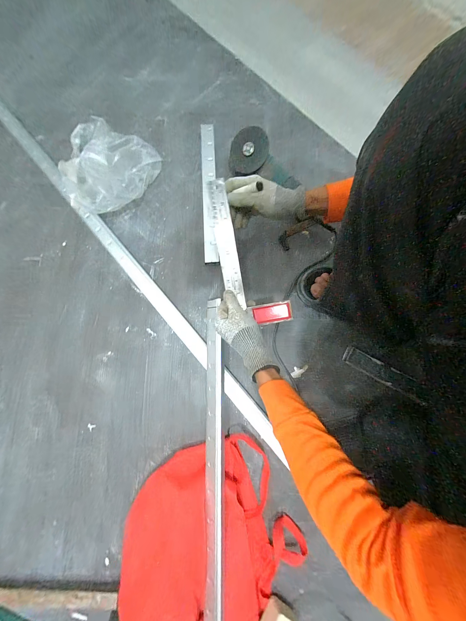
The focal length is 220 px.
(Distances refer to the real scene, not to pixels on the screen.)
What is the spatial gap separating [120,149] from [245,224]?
0.40 meters

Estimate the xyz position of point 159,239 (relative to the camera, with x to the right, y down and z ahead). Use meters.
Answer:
(-0.202, -0.196, 0.591)

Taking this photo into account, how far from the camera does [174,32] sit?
649 millimetres

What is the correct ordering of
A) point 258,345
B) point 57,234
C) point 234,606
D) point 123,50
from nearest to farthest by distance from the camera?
point 258,345
point 234,606
point 57,234
point 123,50

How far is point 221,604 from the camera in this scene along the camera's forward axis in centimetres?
42.6

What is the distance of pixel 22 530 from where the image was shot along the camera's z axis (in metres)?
0.47

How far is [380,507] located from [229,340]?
282mm

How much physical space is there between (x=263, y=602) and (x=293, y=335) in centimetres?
56.5

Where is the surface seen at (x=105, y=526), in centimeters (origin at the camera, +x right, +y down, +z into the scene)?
(-28.1, 47.8, 47.6)

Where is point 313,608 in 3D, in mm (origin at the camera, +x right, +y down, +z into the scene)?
(173, 639, 461)

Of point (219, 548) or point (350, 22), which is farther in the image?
point (350, 22)

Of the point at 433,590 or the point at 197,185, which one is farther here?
the point at 197,185

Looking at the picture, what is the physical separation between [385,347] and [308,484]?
1.232 ft

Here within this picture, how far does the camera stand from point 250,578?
0.45 m

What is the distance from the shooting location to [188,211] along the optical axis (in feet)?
2.00

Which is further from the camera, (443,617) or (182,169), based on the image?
(182,169)

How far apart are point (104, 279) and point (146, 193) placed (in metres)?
0.27

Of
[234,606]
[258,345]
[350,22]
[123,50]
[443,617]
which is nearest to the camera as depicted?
[443,617]

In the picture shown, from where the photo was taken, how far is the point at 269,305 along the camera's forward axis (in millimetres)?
432

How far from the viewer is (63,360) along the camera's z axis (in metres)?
0.53

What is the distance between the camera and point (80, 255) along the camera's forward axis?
583 mm

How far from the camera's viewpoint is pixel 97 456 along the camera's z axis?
0.50m

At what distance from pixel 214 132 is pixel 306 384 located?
2.455 feet
